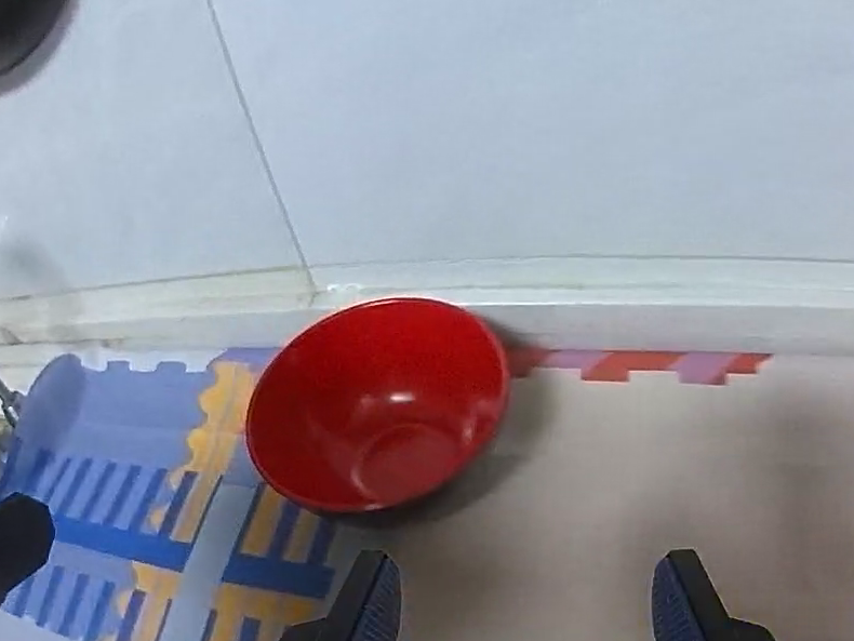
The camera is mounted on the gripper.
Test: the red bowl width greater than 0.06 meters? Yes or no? yes
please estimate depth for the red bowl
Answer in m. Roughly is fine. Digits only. 0.33
